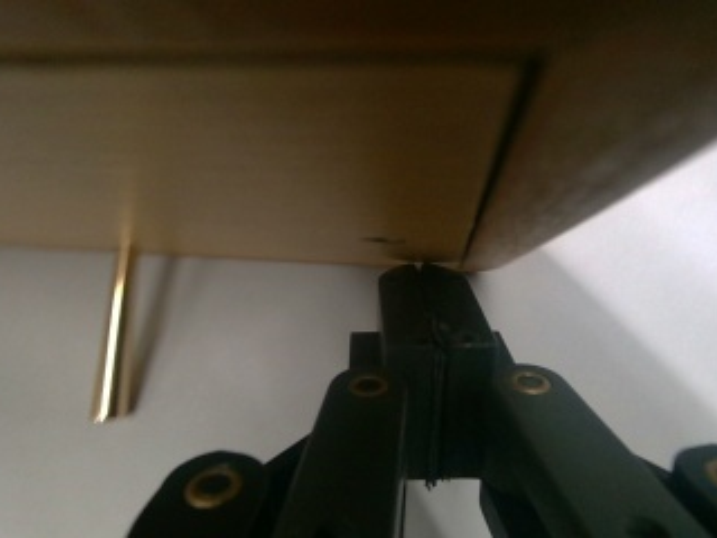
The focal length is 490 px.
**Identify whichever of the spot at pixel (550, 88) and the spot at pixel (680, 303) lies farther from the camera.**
the spot at pixel (680, 303)

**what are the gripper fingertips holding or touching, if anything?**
Fingers closed, tips at or near the brown panel's edge; no held object visible

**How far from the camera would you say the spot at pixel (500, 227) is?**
72 mm

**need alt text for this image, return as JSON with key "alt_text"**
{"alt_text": "Wrist camera view of a closed black gripper with its fingertips at the edge of a brown, wood-like object, with a shiny gold rod to the left against a pale surface."}

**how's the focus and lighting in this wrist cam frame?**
Soft and a bit blurry, with a dark shadowed top and a brighter pale surface below.

